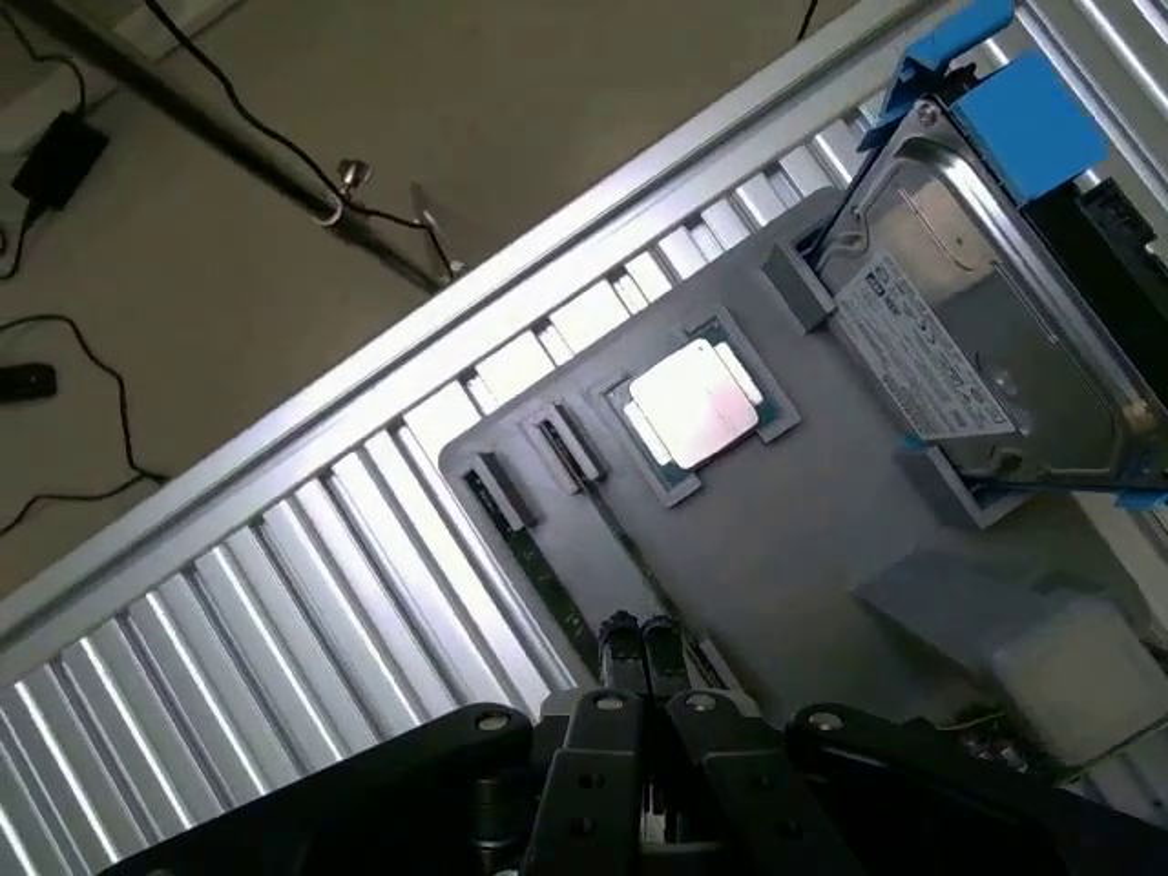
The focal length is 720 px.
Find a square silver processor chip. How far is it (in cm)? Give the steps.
Pixel: (690, 406)
Opposite edges: (642, 439), (745, 370)
Apparent size = √((745 - 642)² + (439 - 370)²) = 124 px
Real size ≈ 4.9 cm
Distance = focal length · real size / apparent size = 720 · 4.9 / 124 = 28.5 cm
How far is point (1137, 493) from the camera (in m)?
0.164
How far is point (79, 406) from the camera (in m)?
1.340
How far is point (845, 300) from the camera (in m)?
0.247
